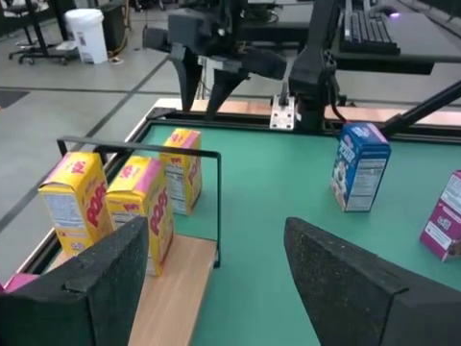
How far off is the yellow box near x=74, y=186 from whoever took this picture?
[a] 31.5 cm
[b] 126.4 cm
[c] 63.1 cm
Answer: a
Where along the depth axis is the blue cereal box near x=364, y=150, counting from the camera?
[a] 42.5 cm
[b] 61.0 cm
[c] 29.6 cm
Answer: a
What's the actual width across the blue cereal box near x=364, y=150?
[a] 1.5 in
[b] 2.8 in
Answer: b
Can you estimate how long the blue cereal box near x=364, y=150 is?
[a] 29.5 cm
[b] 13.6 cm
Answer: b
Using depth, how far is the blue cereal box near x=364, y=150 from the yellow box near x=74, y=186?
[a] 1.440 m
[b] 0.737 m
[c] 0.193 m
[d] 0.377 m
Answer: d
